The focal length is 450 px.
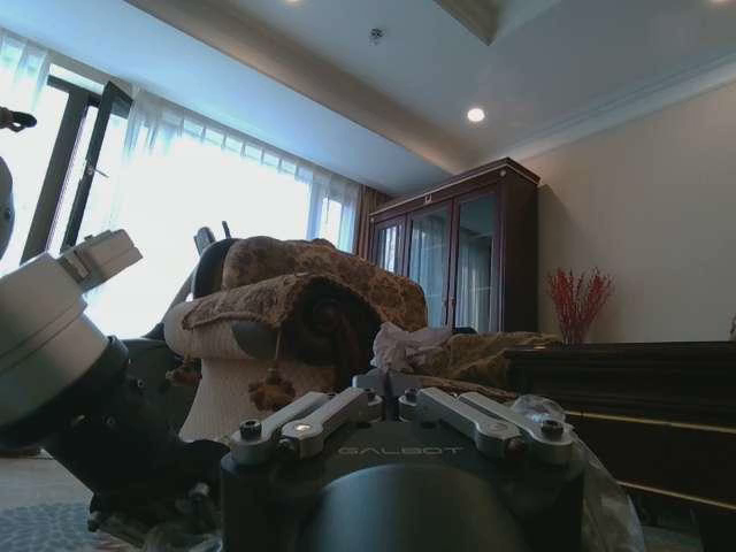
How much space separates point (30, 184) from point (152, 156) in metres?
0.785

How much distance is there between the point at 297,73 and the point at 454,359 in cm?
230.0

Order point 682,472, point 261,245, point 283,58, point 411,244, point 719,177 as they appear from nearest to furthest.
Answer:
point 682,472 → point 261,245 → point 719,177 → point 283,58 → point 411,244

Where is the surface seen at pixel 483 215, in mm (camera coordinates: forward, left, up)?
(3276, -883, 468)

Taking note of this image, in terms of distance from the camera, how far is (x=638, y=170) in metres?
2.854

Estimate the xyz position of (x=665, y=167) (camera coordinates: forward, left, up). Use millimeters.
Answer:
(2733, -1859, 692)

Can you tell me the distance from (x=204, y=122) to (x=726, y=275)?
11.950 ft

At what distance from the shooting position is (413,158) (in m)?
3.775

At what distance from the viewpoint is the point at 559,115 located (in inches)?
131.85

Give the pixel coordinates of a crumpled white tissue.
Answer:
(405,346)

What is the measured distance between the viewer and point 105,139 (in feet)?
10.406

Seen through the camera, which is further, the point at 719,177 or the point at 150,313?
the point at 150,313

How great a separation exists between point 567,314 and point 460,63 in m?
1.767

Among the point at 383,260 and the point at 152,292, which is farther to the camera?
the point at 383,260

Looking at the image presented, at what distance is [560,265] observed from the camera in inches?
123.53

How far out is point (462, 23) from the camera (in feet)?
8.474

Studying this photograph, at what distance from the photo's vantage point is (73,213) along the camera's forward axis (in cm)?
297.3

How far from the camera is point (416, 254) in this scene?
3.791 metres
